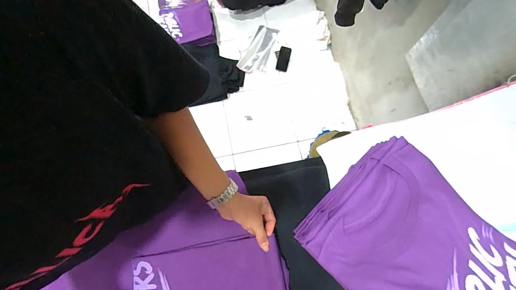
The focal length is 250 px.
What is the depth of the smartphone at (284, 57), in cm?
161.2
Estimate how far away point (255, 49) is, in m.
1.64
